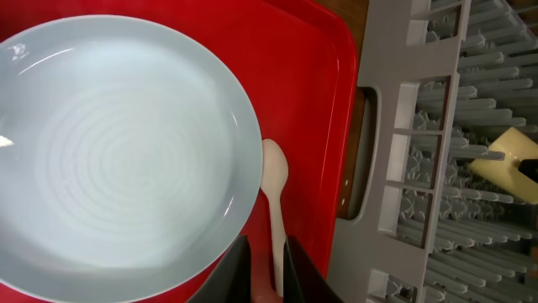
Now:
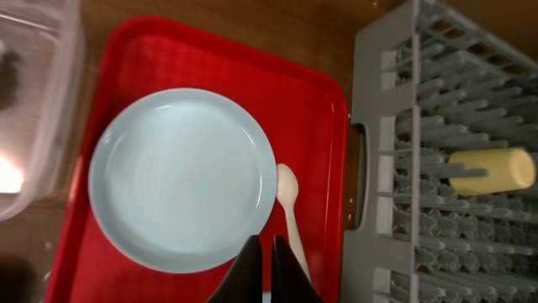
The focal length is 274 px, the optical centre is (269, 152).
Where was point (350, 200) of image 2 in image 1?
[346, 183]
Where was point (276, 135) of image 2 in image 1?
[263, 98]
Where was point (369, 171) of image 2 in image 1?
[376, 151]
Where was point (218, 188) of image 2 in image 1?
[178, 176]
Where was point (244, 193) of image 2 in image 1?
[214, 180]
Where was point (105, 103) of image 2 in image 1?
out of view
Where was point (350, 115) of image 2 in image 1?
[357, 76]
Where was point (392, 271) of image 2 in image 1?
[392, 276]
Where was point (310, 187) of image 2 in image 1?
[301, 168]
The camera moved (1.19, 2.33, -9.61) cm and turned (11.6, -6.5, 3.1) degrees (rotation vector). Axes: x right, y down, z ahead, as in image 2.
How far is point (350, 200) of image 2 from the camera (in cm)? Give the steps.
In image 1: (346, 183)
Lens distortion: small
With the camera's turn undone = (346, 183) rotated by (-11.6, 6.5, -3.1) degrees = (389, 238)
Parallax in x = 389 - 350 = 39 px
Pixels from centre = 389 - 269 = 120 px
Depth = (focal length × move right - pixels from centre × move ahead) / parallax = (274 × 1.19 - 120 × (-9.61)) / 39 = (326.06 - (-1153.2)) / 39 = 1479.26 / 39 = 37.9 cm
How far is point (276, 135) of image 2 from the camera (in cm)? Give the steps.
In image 1: (263, 98)
Lens distortion: small
With the camera's turn undone = (263, 98) rotated by (-11.6, 6.5, -3.1) degrees = (293, 154)
Parallax in y = 154 - 135 = 19 px
Pixels from centre = 154 - 152 = 2 px
Depth = (focal length × move down - pixels from centre × move ahead) / parallax = (274 × 2.33 - 2 × (-9.61)) / 19 = (638.42 - (-19.22)) / 19 = 657.64 / 19 = 34.6 cm
